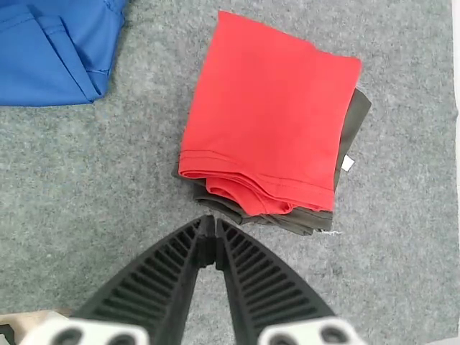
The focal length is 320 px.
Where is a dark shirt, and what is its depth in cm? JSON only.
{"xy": [351, 121], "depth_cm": 32.9}
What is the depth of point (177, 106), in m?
0.300
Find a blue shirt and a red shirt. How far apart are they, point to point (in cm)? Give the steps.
Blue shirt: pixel (50, 50), depth ≈ 25.0 cm
Red shirt: pixel (273, 122), depth ≈ 28.8 cm
Difference across the image ≈ 18.3 cm
Depth difference = 28.8 - 25.0 = 3.8 cm
Total distance = √(difference across the image² + depth difference²) = √(18.3² + 3.8²) = 18.7 cm
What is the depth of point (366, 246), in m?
0.377
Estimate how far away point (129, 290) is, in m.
0.088
